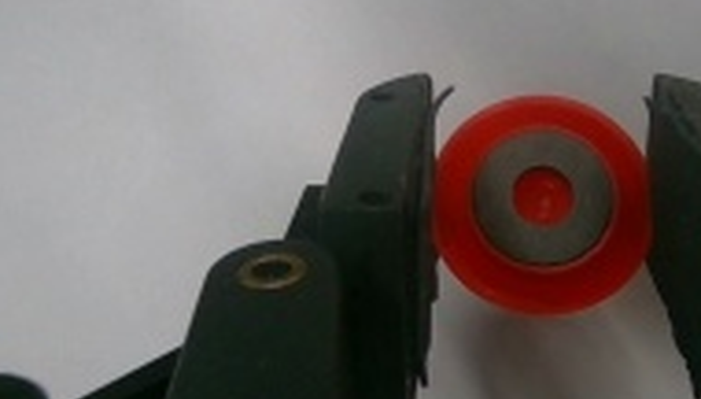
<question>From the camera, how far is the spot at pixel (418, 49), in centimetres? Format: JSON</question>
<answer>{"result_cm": 14.7}</answer>
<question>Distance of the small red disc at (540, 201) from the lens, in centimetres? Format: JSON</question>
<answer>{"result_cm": 8.8}</answer>
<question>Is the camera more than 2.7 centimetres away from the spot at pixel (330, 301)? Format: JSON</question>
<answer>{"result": true}</answer>
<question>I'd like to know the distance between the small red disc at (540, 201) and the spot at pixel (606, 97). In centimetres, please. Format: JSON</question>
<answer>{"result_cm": 5.7}</answer>
